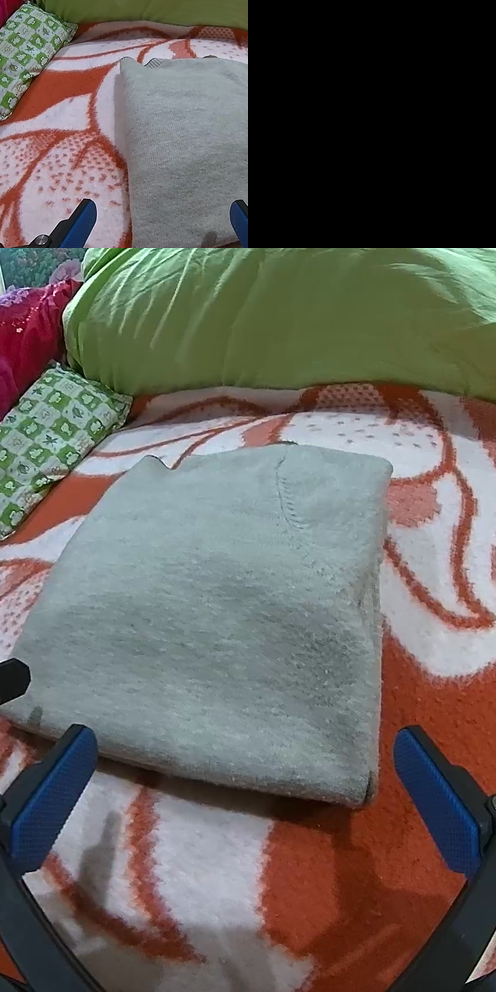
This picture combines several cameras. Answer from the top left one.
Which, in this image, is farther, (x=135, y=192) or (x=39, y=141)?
(x=39, y=141)

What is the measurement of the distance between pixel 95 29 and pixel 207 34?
0.355 meters

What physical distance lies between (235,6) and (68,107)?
0.490 metres

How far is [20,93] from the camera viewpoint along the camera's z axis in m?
0.421

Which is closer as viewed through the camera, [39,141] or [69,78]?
[39,141]

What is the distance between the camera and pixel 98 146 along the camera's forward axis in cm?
27.7

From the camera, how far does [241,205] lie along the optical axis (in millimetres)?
88

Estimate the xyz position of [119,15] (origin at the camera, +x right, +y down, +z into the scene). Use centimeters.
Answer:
(-3.0, -34.4, 52.0)

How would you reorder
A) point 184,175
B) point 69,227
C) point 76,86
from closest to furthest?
point 69,227, point 184,175, point 76,86

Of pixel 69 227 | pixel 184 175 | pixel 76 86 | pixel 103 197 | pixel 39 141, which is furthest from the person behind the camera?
pixel 76 86

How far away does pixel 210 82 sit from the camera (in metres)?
0.251

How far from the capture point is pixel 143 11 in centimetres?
47.8

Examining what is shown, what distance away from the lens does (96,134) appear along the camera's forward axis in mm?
297

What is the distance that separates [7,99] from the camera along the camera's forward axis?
1.289 feet

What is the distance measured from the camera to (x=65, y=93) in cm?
39.7

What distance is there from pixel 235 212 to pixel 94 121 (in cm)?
26.5

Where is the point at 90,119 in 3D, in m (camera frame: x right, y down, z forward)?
(-0.059, -0.009, 0.325)

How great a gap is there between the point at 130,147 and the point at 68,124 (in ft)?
0.529

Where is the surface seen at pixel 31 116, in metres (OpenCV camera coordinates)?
(-0.201, -0.023, 0.368)

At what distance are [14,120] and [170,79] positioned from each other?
0.340 meters

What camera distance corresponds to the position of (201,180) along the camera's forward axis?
15.3 cm

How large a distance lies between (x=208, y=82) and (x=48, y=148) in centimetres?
27.1

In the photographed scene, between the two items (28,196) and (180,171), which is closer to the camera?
(180,171)
